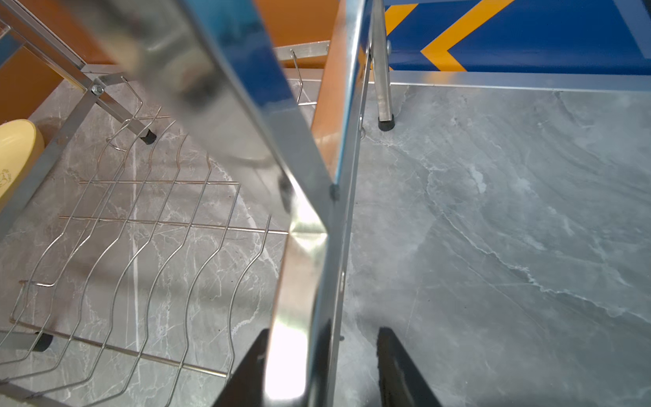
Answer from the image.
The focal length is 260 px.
| d(the surface at [451, 305], the surface at [356, 264]) | 2.8 in |
| farther object (the surface at [451, 305] | the surface at [180, 274]) | the surface at [180, 274] |
| the surface at [180, 274]–the surface at [478, 330] distance | 9.8 in |
| d_depth(the surface at [156, 146], the surface at [599, 233]) | 6.4 in |
| the surface at [356, 264] z-depth | 8.5 in |
